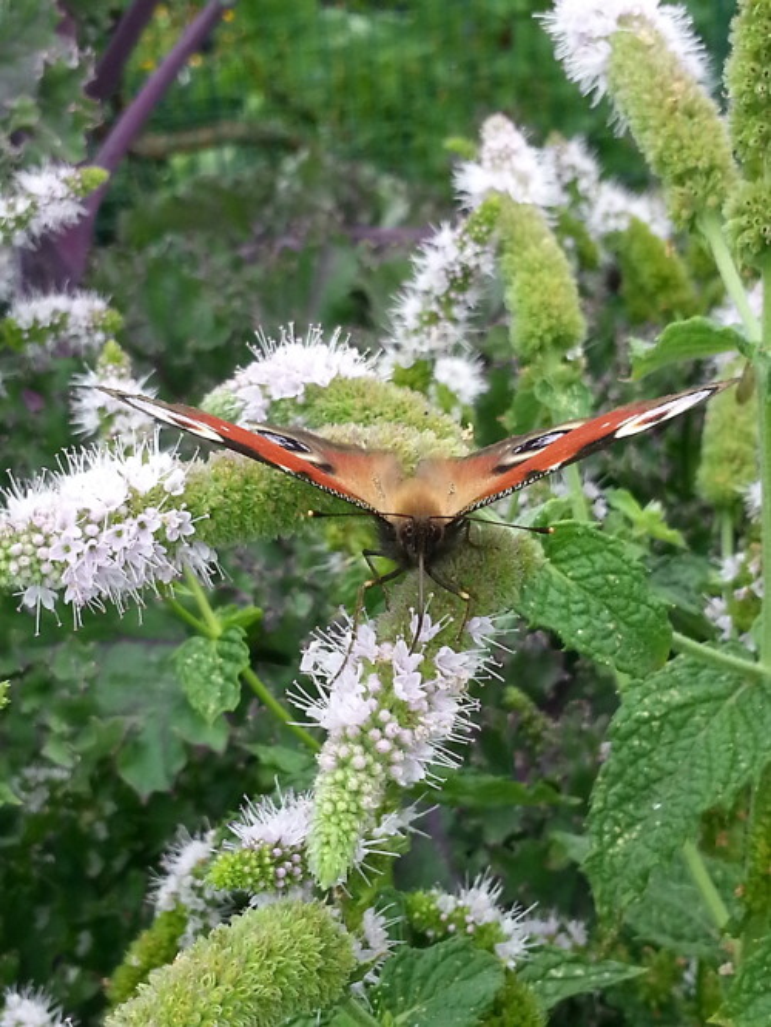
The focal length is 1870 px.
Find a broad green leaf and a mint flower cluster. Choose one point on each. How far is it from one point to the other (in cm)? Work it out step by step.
Broad green leaf: at (597, 600), depth ≈ 17.6 cm
Mint flower cluster: at (381, 725), depth ≈ 15.7 cm
Difference across the image ≈ 2.2 cm
Depth difference = 17.6 - 15.7 = 1.9 cm
Straight-line distance = √(difference across the image² + depth difference²) = √(2.2² + 1.9²) = 2.9 cm
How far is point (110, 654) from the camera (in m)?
0.243
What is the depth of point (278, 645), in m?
0.243
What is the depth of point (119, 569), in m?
0.171
